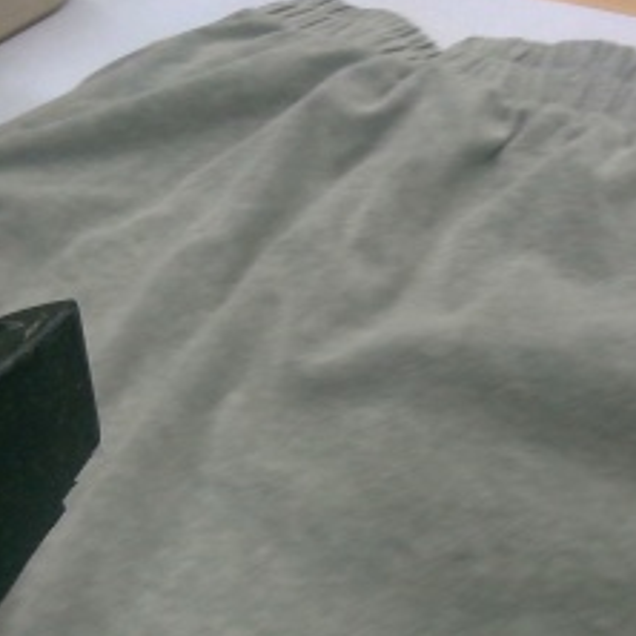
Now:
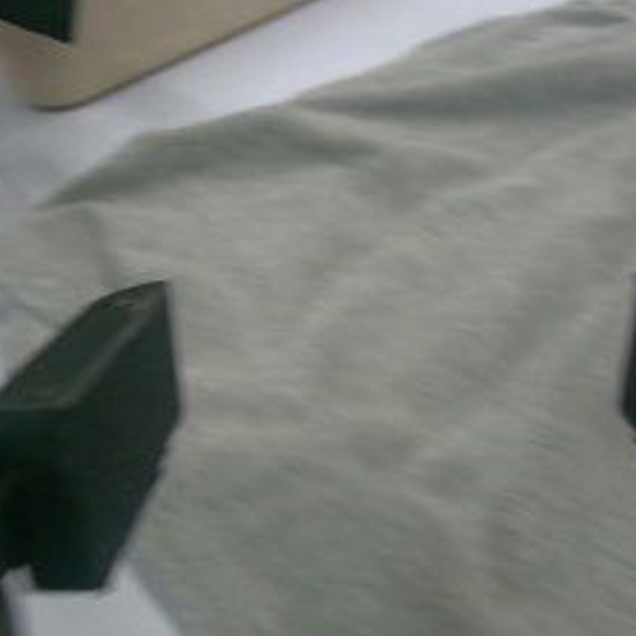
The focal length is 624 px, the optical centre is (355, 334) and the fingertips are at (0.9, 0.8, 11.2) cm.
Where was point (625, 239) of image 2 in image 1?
[233, 259]
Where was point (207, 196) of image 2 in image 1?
out of view
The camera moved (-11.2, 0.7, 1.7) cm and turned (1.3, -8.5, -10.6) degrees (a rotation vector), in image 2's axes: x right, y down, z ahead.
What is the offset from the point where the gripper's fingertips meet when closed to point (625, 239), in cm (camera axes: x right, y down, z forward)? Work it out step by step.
Same point in image 1: (233, 259)
Lens distortion: small
With the camera's turn undone = (233, 259) rotated by (-1.3, 8.5, 10.6) degrees = (341, 262)
Disparity in x = 341 - 625 = -284 px
Pixels from centre = 341 - 355 = -14 px
Depth = (focal length * move right - pixels from centre * move ahead) / disparity = (624 * (-11.2) - (-14) * 1.7) / (-284) = (-6988.8 - (-23.8)) / (-284) = -6965 / (-284) = 24.5 cm
Right of the camera = (x - centre x) * depth / focal length = (625 - 355) * 24.5 / 624 = 10.6 cm
Down from the camera = (y - centre y) * depth / focal length = (239 - 334) * 24.5 / 624 = -3.7 cm
From the fingertips = (right, down, depth) - fingertips = (10.6, -3.7, 24.5) - (0.9, 0.8, 11.2) = (9.7, -4.5, 13.3) cm
Would the fingertips close on that exact spot? no
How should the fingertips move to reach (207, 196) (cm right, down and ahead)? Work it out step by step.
Same point in image 1: out of view, so can't triangulate
Depth ≈ 27.6 cm
Right of the camera = (x - centre x) * depth / focal length = (207 - 355) * 27.6 / 624 = -6.5 cm
Down from the camera = (y - centre y) * depth / focal length = (196 - 334) * 27.6 / 624 = -6.1 cm
From the fingertips = (right, down, depth) - fingertips = (-6.5, -6.1, 27.6) - (0.9, 0.8, 11.2) = (-7.4, -6.9, 16.4) cm
Would the fingertips close on that exact spot? no
